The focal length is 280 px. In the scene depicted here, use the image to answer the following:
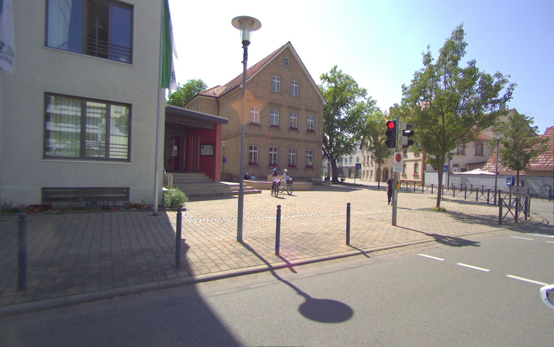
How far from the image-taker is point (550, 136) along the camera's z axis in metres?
32.0

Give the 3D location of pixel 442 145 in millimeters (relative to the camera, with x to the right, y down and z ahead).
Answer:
(7506, -1343, 13076)

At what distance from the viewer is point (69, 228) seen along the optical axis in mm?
6191

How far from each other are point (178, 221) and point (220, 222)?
1.10m

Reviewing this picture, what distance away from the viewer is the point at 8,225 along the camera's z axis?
611 cm

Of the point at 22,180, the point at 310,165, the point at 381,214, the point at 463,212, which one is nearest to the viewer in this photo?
the point at 22,180

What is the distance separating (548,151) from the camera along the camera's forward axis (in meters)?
31.0

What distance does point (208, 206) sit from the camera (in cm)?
1018

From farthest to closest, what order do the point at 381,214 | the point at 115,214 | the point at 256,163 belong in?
the point at 256,163
the point at 381,214
the point at 115,214

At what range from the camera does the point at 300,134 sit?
3389 centimetres

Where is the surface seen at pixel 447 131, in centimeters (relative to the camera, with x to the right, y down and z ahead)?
(737, -185, 1244)

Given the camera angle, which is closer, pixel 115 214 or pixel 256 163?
pixel 115 214

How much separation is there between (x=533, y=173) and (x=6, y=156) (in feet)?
141

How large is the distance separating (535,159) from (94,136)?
41.2m

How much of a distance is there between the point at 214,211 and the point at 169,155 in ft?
43.0

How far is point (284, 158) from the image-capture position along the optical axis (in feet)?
107

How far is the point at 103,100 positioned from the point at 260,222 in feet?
21.9

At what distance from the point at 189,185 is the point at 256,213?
5.80 m

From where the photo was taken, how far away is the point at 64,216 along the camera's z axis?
23.4 ft

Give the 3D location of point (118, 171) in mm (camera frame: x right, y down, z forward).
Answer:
(-5477, -123, 9662)

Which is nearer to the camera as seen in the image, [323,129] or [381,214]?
[381,214]

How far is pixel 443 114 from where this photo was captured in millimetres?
12101

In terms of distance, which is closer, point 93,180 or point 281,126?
point 93,180
